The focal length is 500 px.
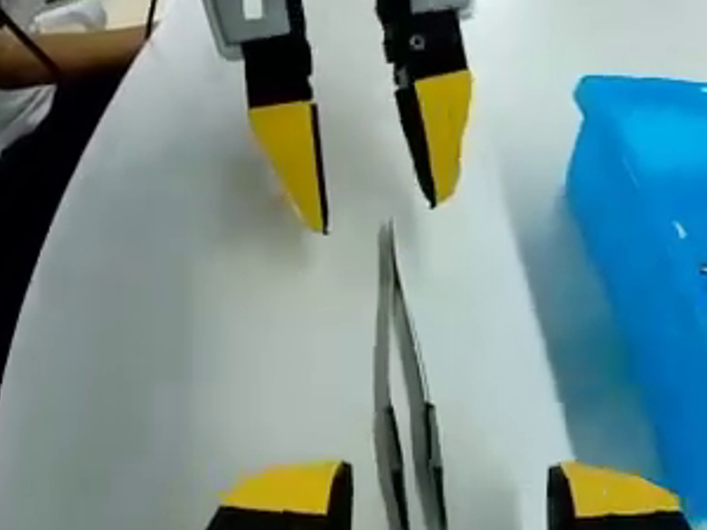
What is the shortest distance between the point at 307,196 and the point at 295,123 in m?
0.025

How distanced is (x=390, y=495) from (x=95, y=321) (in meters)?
0.130

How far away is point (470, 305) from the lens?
17.4 cm

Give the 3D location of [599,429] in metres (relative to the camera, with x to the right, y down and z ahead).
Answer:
(0.077, 0.055, 0.140)

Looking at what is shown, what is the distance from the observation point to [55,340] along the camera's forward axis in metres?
0.177

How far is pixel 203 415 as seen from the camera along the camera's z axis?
0.513 ft

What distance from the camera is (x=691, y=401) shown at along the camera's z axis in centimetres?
11.2

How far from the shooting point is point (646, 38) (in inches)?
11.34

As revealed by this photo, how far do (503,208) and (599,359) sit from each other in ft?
0.247

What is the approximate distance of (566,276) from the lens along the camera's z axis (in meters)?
0.177

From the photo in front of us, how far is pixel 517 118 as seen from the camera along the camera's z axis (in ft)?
0.767

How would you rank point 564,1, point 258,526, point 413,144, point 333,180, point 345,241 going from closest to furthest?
point 258,526 → point 413,144 → point 345,241 → point 333,180 → point 564,1

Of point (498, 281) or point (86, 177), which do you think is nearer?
point (498, 281)

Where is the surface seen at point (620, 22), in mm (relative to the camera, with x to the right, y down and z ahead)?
(194, -185, 302)

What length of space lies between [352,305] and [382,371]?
28 mm

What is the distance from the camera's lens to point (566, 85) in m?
0.250

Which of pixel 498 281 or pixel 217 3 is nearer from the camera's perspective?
pixel 217 3

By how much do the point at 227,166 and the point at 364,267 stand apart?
89 millimetres

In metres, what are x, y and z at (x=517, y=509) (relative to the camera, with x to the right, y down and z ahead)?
(0.045, 0.074, 0.130)

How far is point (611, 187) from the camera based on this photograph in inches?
6.12

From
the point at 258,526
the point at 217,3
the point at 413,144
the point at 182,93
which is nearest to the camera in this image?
the point at 258,526

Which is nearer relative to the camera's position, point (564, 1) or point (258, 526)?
point (258, 526)

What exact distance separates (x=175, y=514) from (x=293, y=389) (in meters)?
0.058
